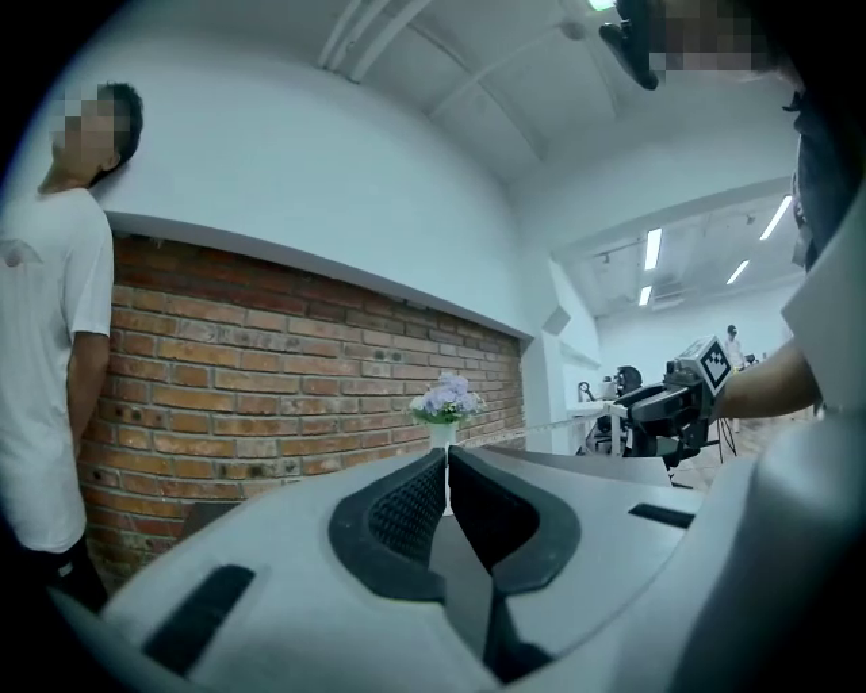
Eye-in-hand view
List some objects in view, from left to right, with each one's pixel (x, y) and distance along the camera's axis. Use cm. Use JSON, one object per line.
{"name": "white vase", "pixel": [444, 436], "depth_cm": 47.3}
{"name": "purple flower bouquet", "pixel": [451, 401], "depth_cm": 40.3}

